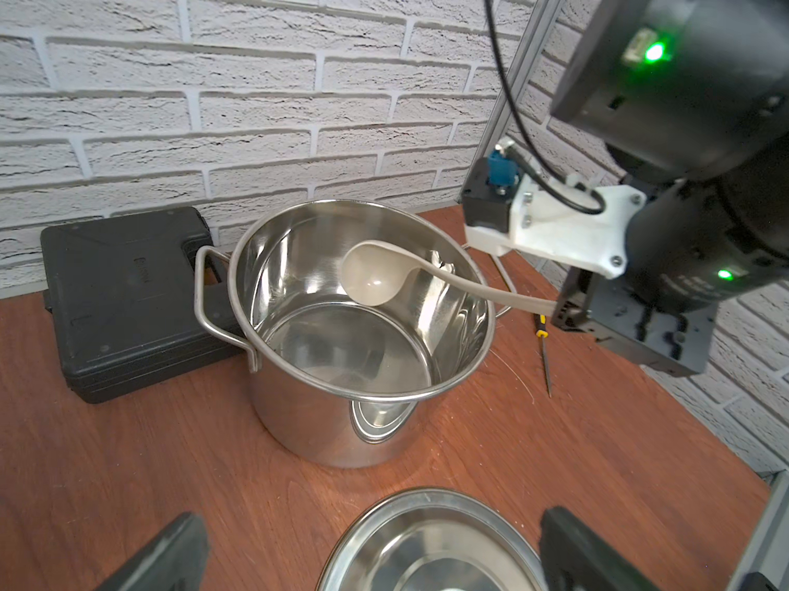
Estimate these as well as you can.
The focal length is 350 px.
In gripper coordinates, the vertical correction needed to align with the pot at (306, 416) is 12.8 cm down.
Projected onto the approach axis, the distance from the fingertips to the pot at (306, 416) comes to 18.7 cm.
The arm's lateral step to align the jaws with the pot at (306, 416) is 6.3 cm left.
